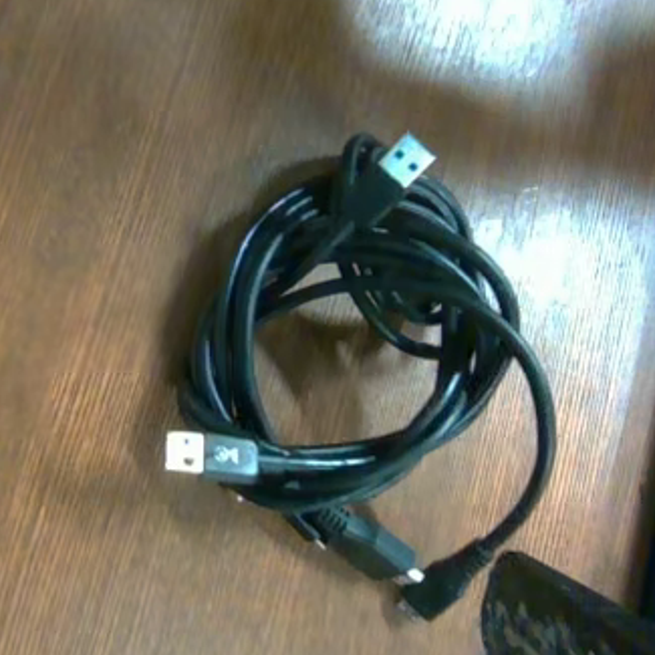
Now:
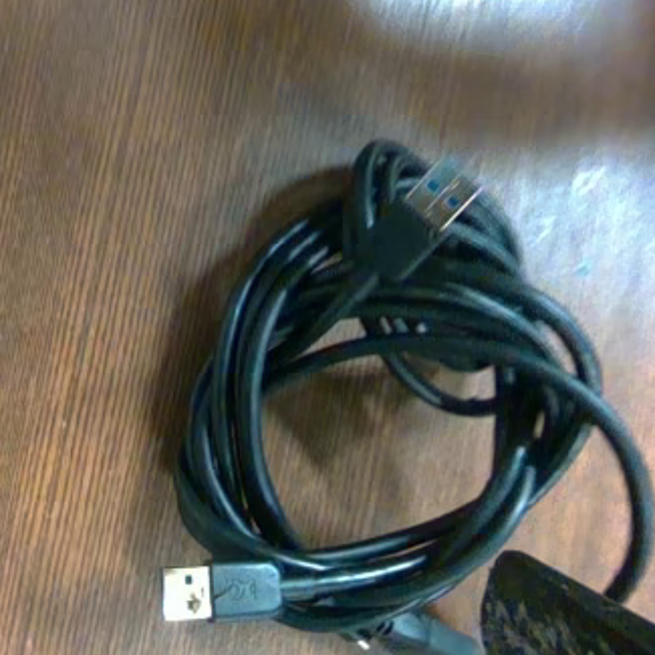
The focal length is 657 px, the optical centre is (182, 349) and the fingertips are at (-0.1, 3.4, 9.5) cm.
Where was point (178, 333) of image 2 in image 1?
[192, 273]
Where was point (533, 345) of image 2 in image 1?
[470, 289]
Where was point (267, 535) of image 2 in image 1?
[250, 431]
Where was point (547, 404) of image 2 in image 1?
[479, 343]
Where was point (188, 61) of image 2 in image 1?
[220, 61]
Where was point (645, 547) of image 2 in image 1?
[547, 465]
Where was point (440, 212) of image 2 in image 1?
[404, 172]
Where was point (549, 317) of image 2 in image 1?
[485, 268]
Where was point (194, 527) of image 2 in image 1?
[191, 415]
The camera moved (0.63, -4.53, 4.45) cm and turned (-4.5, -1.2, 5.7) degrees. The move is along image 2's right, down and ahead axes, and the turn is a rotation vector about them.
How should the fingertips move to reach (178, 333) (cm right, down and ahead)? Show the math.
In image 1: (192, 273)
Lens distortion: small
Without the rotation = (192, 273) rotated by (4.5, 1.2, -5.7) degrees = (196, 219)
Shift in y = 219 - 333 = -114 px
Pixels from centre = 219 - 349 = -130 px
Depth = (focal length × move down - pixels from centre × move ahead) / shift = (657 × (-4.53) - (-130) × 4.45) / (-114) = (-2976.21 - (-578.5)) / (-114) = -2397.71 / (-114) = 21.0 cm
Right of the camera = (x - centre x) × depth / focal length = (178 - 182) × 21.0 / 657 = -0.1 cm
Down from the camera = (y - centre y) × depth / focal length = (333 - 349) × 21.0 / 657 = -0.5 cm
From the fingertips = (right, down, depth) - fingertips = (-0.1, -0.5, 21.0) - (-0.1, 3.4, 9.5) = (0.0, -3.9, 11.5) cm
Between the fingers? no
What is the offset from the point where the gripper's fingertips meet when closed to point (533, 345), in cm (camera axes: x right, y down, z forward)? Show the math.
In image 1: (470, 289)
Lens distortion: small
Without the rotation = (470, 289) rotated by (4.5, 1.2, -5.7) degrees = (480, 206)
Shift in y = 206 - 345 = -139 px
Pixels from centre = 206 - 349 = -143 px
Depth = (focal length × move down - pixels from centre × move ahead) / shift = (657 × (-4.53) - (-143) × 4.45) / (-139) = (-2976.21 - (-636.35)) / (-139) = -2339.86 / (-139) = 16.8 cm
Right of the camera = (x - centre x) × depth / focal length = (533 - 182) × 16.8 / 657 = 9.0 cm
Down from the camera = (y - centre y) × depth / focal length = (345 - 349) × 16.8 / 657 = -0.1 cm
From the fingertips = (right, down, depth) - fingertips = (9.0, -0.1, 16.8) - (-0.1, 3.4, 9.5) = (9.1, -3.5, 7.3) cm
Between the fingers? no
